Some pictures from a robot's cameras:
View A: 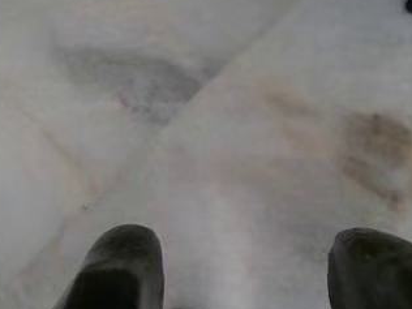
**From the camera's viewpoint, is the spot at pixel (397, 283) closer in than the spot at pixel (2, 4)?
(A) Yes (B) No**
A

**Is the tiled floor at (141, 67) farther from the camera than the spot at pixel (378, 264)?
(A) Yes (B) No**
A

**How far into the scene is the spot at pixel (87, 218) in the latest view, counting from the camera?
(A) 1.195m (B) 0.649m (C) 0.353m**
B

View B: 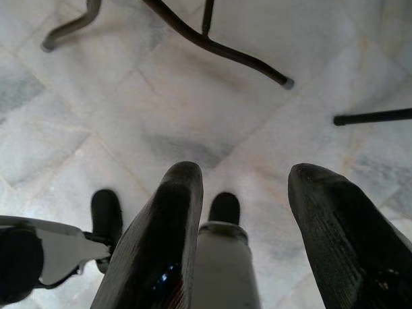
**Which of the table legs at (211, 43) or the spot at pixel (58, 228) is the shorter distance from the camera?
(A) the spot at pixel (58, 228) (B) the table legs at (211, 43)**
A

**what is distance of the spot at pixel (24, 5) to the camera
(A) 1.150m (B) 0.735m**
B

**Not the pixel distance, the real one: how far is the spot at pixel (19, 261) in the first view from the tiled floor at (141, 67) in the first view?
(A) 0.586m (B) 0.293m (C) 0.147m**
B

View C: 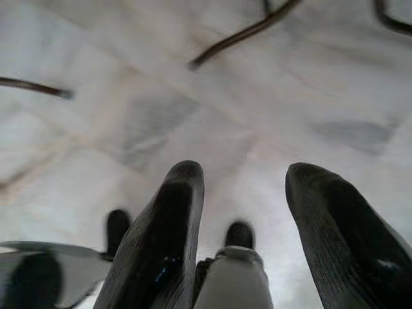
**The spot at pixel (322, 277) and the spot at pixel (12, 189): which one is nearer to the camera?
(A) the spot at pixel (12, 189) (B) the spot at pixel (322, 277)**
B

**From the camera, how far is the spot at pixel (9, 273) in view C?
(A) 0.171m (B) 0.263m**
B

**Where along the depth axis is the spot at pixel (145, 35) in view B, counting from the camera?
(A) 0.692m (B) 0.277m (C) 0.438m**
A

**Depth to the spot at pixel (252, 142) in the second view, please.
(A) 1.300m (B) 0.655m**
B

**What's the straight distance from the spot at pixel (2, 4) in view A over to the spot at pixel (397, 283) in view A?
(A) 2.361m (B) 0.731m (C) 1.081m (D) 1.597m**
B

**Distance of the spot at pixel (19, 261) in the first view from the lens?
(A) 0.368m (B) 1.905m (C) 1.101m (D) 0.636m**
D

